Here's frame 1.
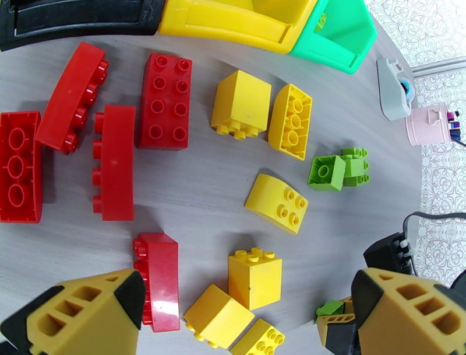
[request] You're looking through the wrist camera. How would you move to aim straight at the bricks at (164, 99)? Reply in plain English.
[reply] Move 5cm to the left and 6cm up to align with the bricks at (164, 99).
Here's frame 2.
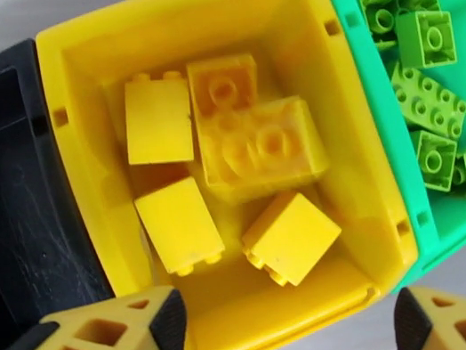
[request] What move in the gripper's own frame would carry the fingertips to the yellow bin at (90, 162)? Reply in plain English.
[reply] That's 7cm to the left, 2cm up and 5cm forward.
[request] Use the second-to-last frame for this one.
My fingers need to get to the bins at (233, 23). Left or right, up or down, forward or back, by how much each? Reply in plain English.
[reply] Head 1cm to the left, 11cm up and 13cm forward.
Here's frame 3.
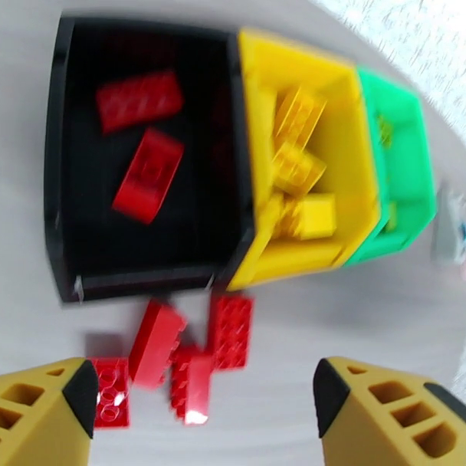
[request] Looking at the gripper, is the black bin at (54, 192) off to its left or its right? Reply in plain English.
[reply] I'm going with left.
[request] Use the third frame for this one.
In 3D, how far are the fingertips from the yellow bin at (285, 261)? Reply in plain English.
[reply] It's 16cm.
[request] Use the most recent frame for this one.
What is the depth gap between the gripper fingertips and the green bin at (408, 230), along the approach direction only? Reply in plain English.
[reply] Approximately 21cm.
